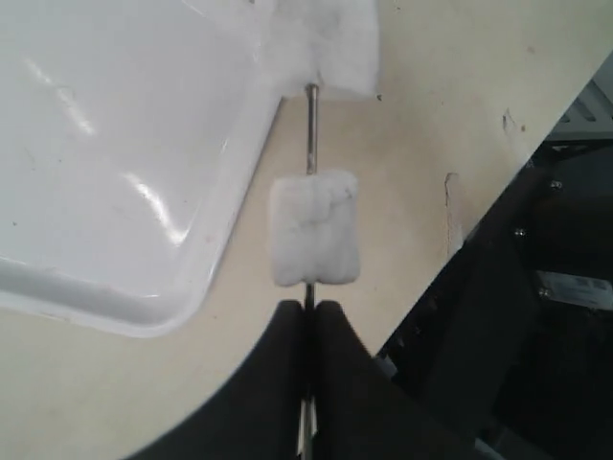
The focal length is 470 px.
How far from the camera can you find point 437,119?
38.8 cm

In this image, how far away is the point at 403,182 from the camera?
36.4 centimetres

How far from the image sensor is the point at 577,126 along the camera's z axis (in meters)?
1.574

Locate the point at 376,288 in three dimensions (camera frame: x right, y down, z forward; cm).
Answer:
(5.3, 5.9, 34.7)

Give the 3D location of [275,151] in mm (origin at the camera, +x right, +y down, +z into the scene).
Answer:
(-19, -36, 297)

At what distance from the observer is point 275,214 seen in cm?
10.8

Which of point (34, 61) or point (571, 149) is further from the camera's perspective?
point (571, 149)

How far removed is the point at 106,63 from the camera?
0.238m

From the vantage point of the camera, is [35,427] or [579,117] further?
[579,117]

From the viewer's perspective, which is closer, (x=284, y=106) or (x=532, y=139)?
(x=284, y=106)

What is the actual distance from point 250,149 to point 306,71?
0.577ft

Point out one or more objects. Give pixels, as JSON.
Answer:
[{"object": "thin grey metal skewer", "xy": [311, 126]}]

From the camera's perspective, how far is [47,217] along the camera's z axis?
222 mm

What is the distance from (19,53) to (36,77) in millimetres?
12

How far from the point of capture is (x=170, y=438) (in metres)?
0.062

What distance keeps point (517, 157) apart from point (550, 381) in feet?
0.736

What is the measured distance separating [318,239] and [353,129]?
23.9cm

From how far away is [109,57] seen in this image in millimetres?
238
